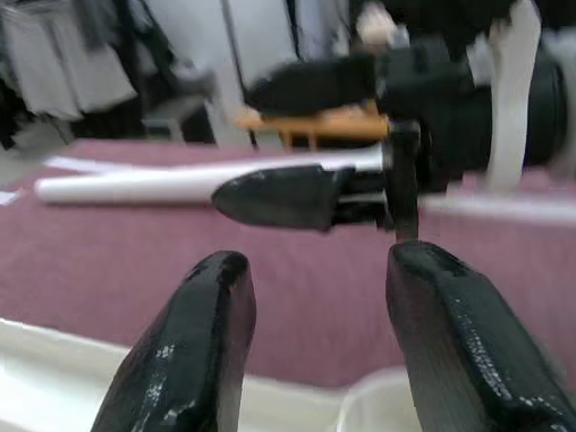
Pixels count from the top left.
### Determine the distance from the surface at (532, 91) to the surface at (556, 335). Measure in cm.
17.2 centimetres

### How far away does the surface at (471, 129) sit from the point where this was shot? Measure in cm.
17.3 centimetres

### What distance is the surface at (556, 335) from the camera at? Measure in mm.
276 millimetres

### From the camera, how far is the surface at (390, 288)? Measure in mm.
103 millimetres

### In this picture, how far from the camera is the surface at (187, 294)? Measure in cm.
7.4 centimetres

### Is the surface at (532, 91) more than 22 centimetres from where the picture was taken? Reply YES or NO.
NO

